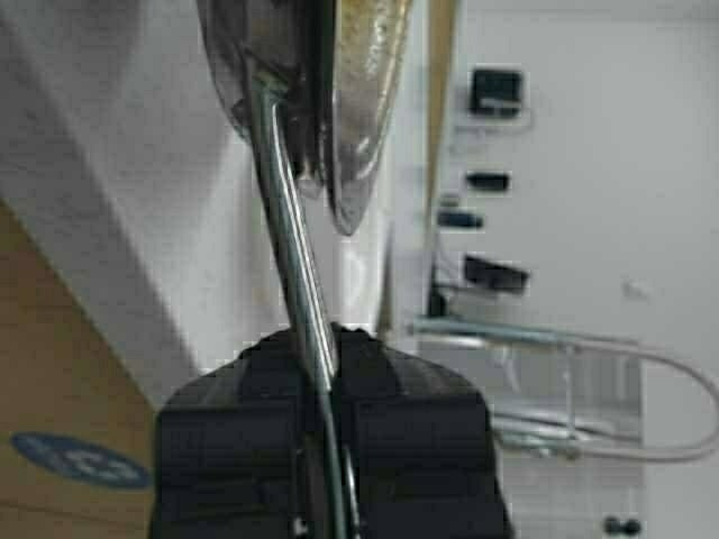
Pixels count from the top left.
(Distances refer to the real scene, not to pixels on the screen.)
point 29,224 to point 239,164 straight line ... 10.5 centimeters
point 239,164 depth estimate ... 32.9 centimeters
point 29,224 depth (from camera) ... 24.7 centimeters
